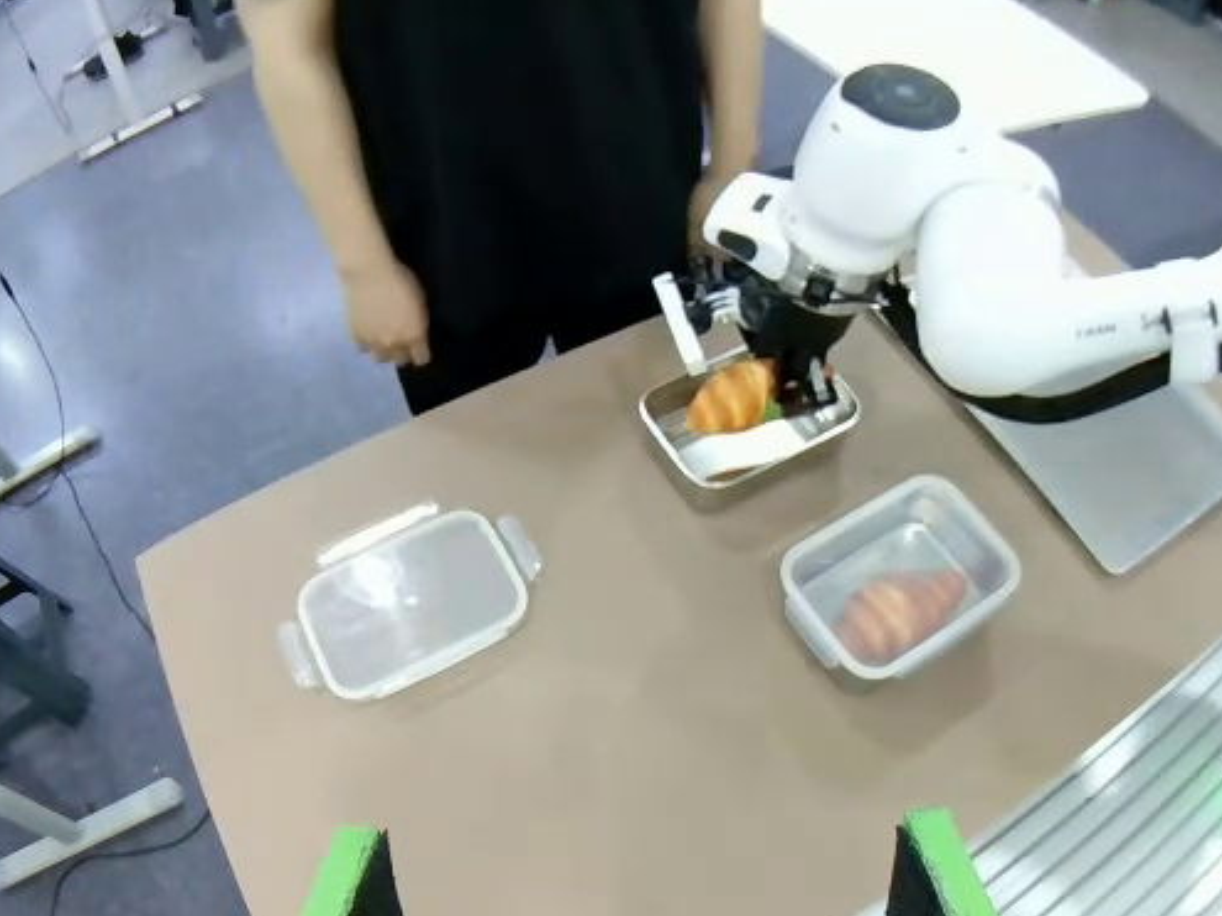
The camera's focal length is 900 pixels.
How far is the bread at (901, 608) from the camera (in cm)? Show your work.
True size ≈ 6.3 cm
Edge pixels: (881, 578), (922, 640)
Size in the image = sqrt((922 - 881)^2 + (640 - 578)^2) = 74 px
Depth = focal length * true size / size in the image = 900 * 6.3 / 74 = 76.6 cm
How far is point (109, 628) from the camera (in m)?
1.719
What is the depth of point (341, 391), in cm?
200.5
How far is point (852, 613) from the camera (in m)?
0.727
